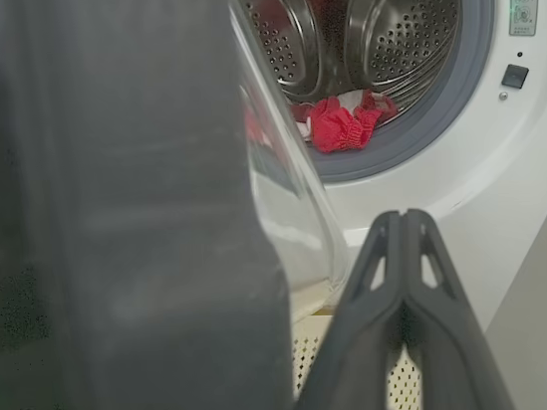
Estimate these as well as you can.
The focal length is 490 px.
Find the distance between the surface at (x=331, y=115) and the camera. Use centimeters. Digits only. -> 54.0
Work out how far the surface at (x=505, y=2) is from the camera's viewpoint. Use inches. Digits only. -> 15.5
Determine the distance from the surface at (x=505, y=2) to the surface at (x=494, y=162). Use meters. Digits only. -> 0.169
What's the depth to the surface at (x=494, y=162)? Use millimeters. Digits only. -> 484
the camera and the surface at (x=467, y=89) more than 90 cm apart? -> nope
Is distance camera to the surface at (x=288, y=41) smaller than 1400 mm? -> yep
